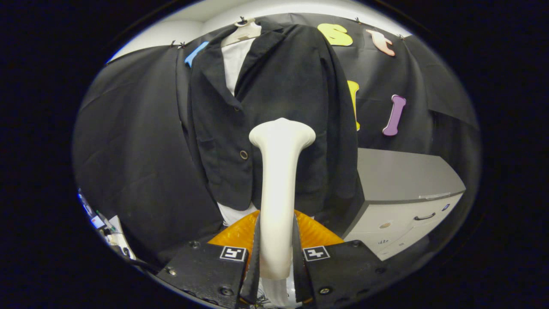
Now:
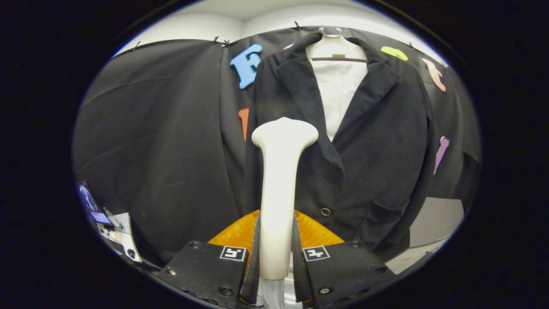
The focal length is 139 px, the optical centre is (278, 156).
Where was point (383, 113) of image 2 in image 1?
[269, 65]
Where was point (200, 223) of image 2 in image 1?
[179, 213]
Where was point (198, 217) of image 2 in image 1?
[176, 207]
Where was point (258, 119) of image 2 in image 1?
[191, 98]
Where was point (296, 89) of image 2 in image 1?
[207, 70]
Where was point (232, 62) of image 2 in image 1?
[186, 60]
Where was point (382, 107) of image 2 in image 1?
[268, 62]
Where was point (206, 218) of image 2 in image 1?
[183, 208]
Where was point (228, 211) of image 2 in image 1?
[201, 198]
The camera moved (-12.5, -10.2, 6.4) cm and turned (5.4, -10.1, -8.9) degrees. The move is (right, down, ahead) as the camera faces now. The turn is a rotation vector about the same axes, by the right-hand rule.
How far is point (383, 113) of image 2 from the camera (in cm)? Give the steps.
In image 1: (269, 65)
Lens distortion: too large to triangulate
Depth ≈ 17.1 cm
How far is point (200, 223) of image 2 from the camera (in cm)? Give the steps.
In image 1: (179, 213)
Lens distortion: too large to triangulate
Depth ≈ 81.7 cm
